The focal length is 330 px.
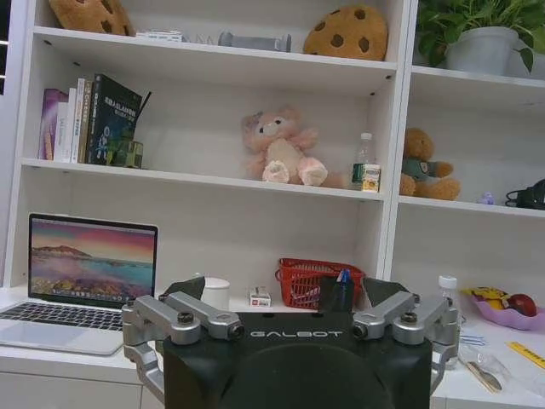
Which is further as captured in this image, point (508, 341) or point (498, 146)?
point (498, 146)

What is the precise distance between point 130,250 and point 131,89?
2.029 feet

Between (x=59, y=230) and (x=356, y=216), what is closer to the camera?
(x=59, y=230)

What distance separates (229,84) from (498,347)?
105.8cm

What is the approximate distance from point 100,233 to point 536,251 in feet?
4.41

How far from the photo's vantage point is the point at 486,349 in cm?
78.1

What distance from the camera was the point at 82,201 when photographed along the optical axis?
111.0 centimetres

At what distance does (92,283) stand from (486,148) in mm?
1254

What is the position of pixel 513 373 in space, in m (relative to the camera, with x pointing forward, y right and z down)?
(0.664, 0.493, 0.334)

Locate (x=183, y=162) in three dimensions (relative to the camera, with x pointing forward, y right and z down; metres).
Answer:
(1.110, -0.281, -0.150)

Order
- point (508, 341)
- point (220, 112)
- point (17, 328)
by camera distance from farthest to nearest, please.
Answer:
point (220, 112) > point (508, 341) > point (17, 328)

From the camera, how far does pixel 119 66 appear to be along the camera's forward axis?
102.7cm

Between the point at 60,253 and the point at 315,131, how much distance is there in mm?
740

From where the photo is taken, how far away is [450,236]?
111.7 cm

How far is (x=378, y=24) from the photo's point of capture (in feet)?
3.13

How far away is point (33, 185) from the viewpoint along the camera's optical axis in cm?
92.0

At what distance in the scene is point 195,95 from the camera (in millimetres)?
1107

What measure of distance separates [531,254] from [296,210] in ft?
2.67

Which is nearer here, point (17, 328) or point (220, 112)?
point (17, 328)

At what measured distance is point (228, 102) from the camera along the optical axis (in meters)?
1.11

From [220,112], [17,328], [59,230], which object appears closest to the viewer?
[17,328]

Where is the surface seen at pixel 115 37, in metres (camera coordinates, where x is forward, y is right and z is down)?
(0.866, -0.400, -0.445)

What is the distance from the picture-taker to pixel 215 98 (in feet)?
3.63
